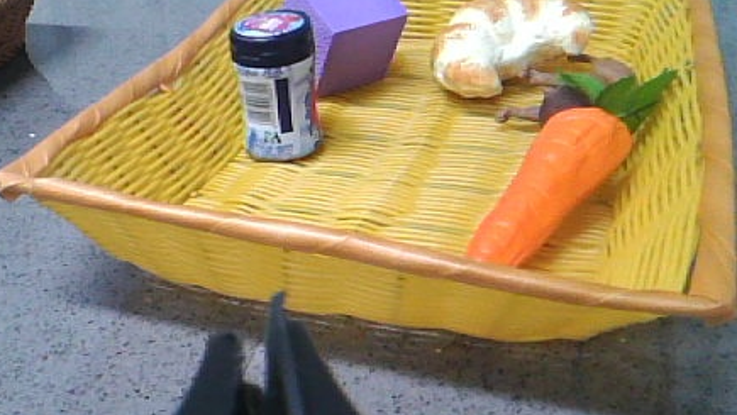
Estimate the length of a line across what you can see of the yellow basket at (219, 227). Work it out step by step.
True span: about 29.7 cm
Edges: (61, 128), (730, 150)
Apparent span = sqrt((730 - 61)^2 + (150 - 128)^2) = 669 px
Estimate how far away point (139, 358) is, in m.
0.365
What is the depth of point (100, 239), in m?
0.376
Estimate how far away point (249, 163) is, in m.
0.494
